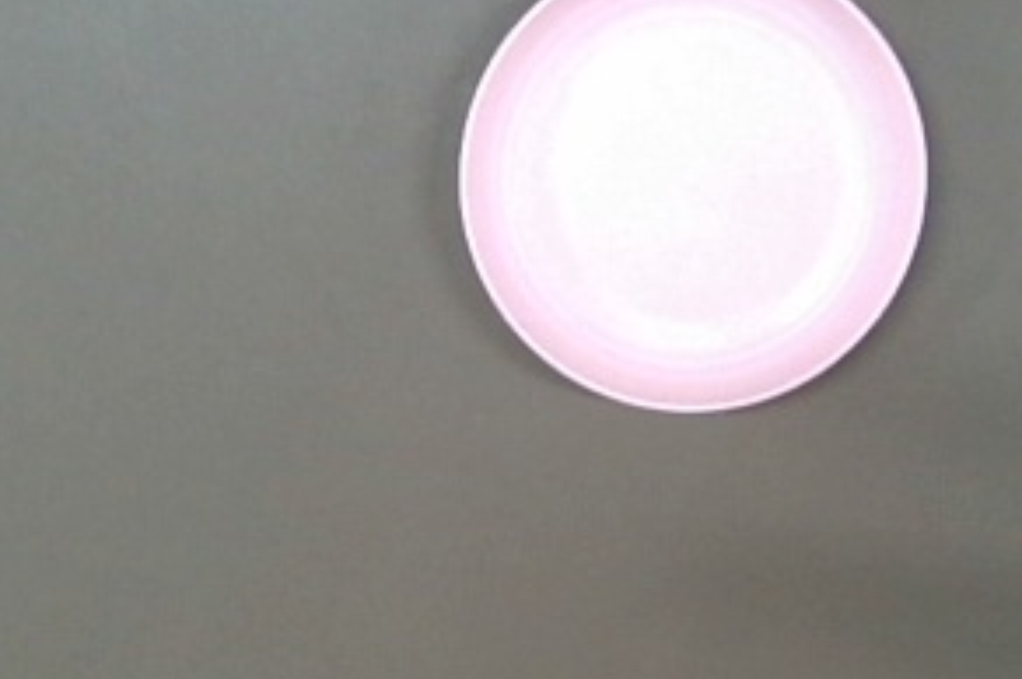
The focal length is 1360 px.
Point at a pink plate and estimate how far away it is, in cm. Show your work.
Location: (694, 134)
Endpoints: (527, 342), (856, 12)
Span in pixels = sqrt((856 - 527)**2 + (342 - 12)**2) = 466 px
Actual span ~ 19.6 cm
Distance = focal length * actual span / span in pixels = 1360 * 19.6 / 466 = 57.2 cm
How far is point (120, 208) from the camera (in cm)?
60.9
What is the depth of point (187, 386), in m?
0.622
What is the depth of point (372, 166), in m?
0.603
